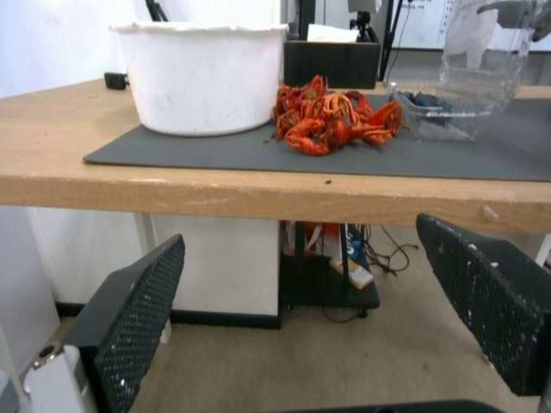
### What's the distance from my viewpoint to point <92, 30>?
79.4 centimeters

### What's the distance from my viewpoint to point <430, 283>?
137.1 centimeters

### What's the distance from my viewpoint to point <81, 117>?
40.6 centimeters

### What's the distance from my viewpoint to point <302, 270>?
128.8 centimeters

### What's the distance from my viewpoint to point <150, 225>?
103.2 centimeters

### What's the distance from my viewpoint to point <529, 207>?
21.3 centimeters

